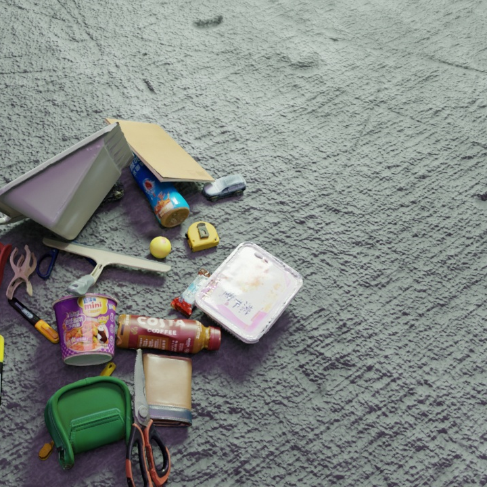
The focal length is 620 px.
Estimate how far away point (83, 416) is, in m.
0.919
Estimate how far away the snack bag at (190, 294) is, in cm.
112.3
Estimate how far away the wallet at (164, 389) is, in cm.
101.7
